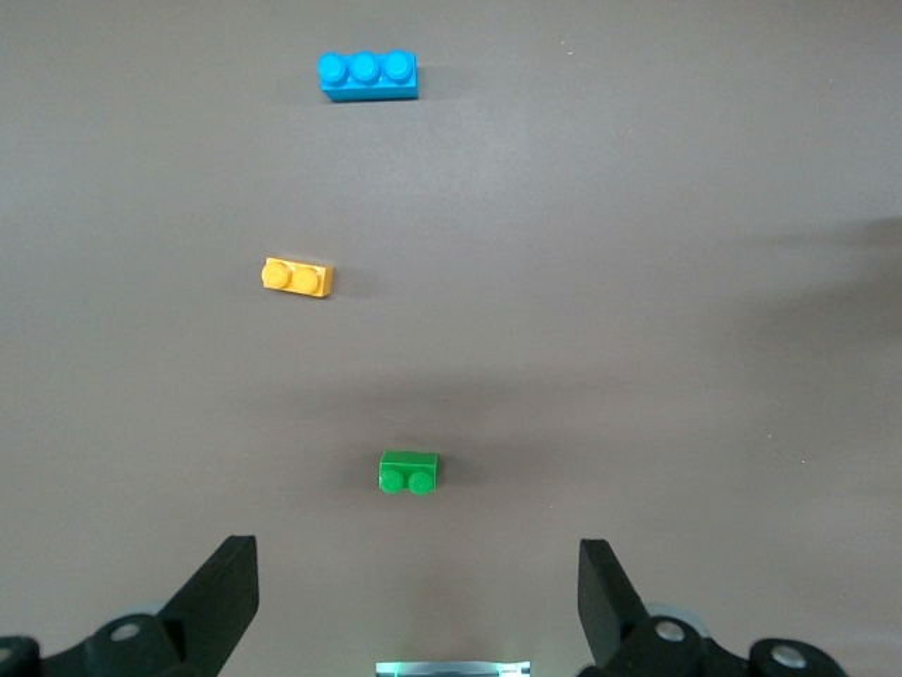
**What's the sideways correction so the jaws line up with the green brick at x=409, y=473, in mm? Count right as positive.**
-41

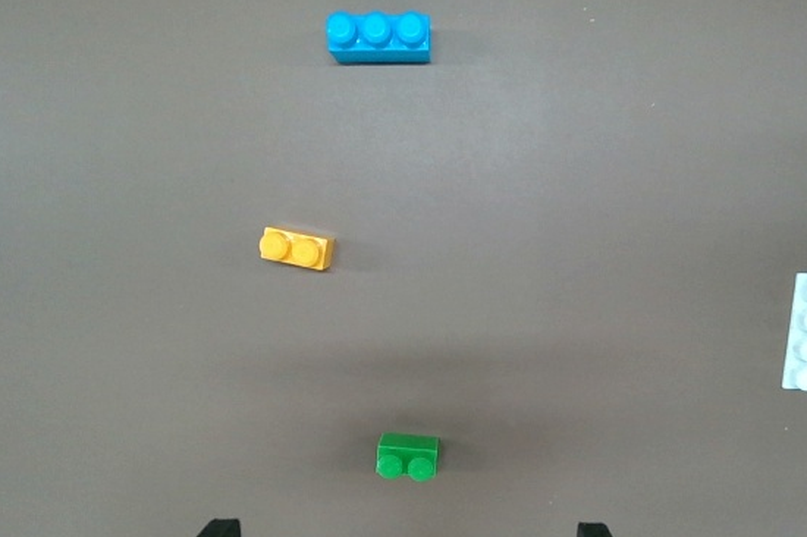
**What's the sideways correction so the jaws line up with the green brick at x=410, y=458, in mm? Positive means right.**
-29

